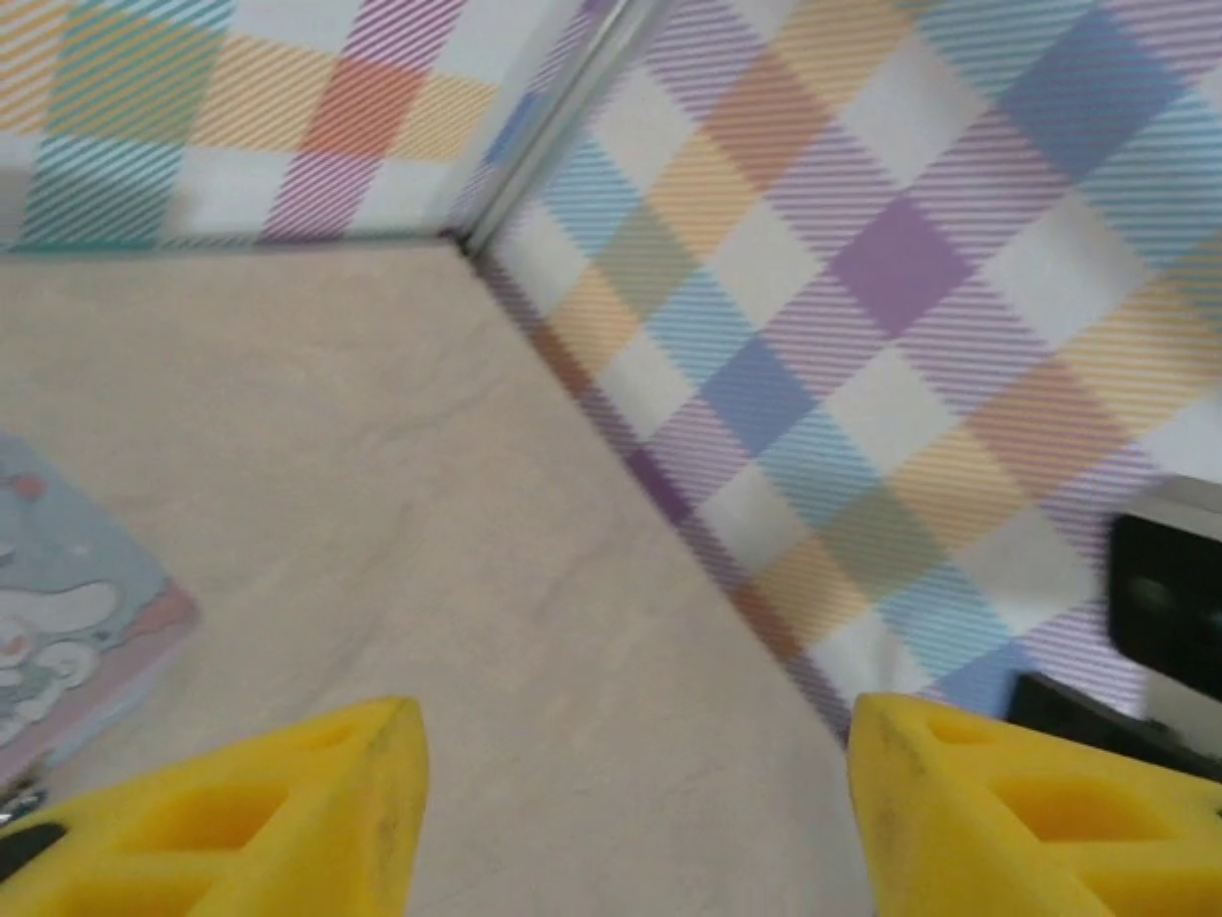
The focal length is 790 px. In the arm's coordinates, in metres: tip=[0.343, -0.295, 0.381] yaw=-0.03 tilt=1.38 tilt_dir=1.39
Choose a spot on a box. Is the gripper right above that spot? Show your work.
Box: pixel (61, 627)
Spot straight below the gripper: below the picture
Error right in the picture: about -0.083 m
Error up in the picture: about 0.149 m
Picture right, in the arm's axes = (cos(yaw), sin(yaw)) = (cos(-0.03), sin(-0.03)) = (1.000, -0.030)
Picture up, in the arm's axes = (-sin(yaw), cos(yaw)) = (0.030, 1.000)
Move = error right * picture right + error up * picture up = -0.083 * (1.000, -0.030) + 0.149 * (0.030, 1.000) = (-0.079, 0.151) m
Target = tip + move = (0.343, -0.295) + (-0.079, 0.151) = (0.264, -0.144) m
Length of the move = sqrt((-0.079)^2 + 0.151^2) = 0.170 m
Lined up (within 0.02 m)? 0.170 >= 0.02, so no
